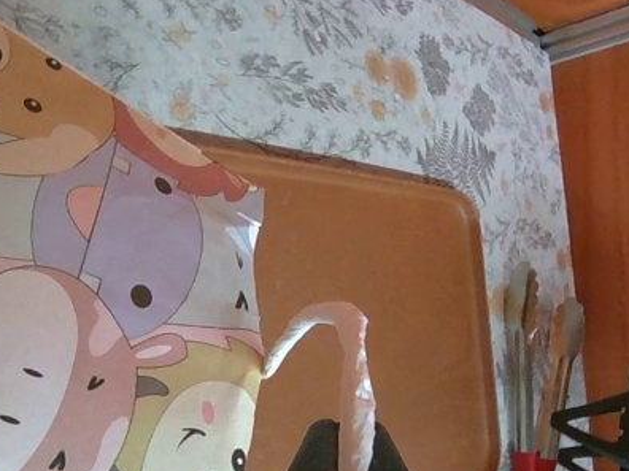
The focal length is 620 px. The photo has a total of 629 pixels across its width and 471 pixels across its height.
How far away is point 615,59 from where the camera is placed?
2.674 ft

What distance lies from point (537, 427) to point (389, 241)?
0.940 feet

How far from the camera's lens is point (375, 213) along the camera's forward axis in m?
0.489

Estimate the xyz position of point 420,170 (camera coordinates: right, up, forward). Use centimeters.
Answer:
(9.4, 5.8, 55.1)

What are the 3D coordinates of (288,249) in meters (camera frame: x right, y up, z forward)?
(-0.017, -0.009, 0.413)

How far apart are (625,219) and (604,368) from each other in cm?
19.6

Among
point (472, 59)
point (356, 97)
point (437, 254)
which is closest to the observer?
point (356, 97)

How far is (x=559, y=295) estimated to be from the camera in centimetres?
74.1

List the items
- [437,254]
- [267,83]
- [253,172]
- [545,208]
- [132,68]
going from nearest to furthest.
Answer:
[132,68] < [253,172] < [267,83] < [437,254] < [545,208]

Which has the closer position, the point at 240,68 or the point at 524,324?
the point at 240,68

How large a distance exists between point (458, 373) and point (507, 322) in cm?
11.9

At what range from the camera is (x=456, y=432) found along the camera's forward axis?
534 millimetres

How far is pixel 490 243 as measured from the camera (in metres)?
0.629

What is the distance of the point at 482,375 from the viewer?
577mm

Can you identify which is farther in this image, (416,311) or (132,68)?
(416,311)

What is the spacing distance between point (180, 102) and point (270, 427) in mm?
205

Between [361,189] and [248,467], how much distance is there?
0.720 feet

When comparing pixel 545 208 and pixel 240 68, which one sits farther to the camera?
pixel 545 208

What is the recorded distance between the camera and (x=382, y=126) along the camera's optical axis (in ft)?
1.697

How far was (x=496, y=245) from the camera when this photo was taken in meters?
0.638

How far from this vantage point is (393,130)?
0.528 metres

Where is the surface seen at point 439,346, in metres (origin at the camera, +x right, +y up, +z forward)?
(0.107, -0.095, 0.529)

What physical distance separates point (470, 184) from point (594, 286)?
31.0cm
